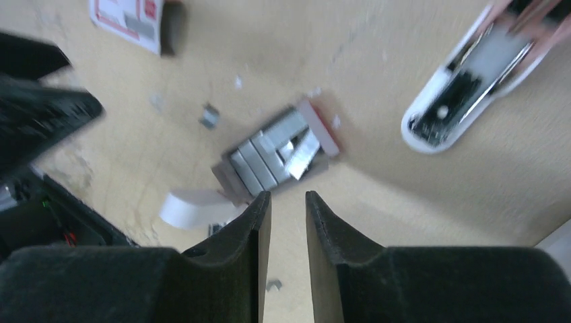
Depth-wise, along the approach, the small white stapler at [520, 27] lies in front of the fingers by 20 mm.
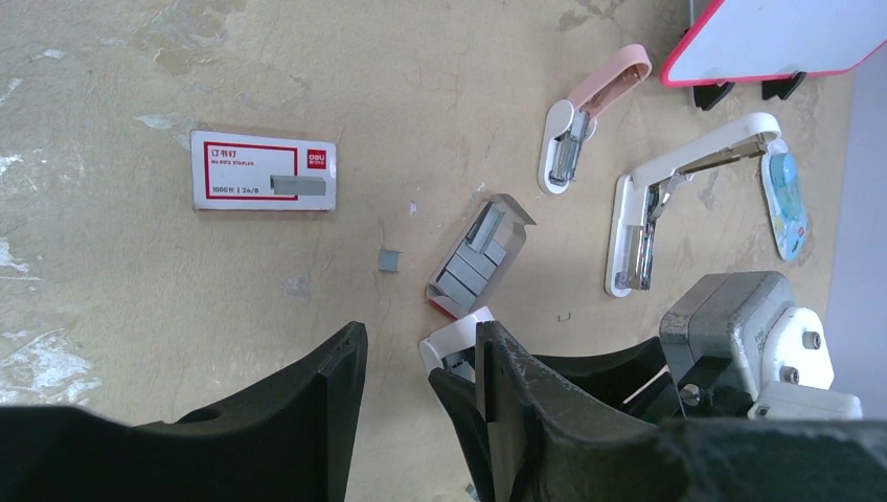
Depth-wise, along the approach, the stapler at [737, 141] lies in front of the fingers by 178 mm.
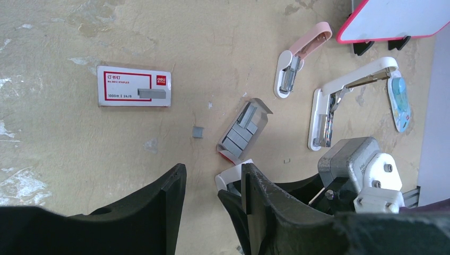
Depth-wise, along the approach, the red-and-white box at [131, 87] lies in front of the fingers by 97 mm.
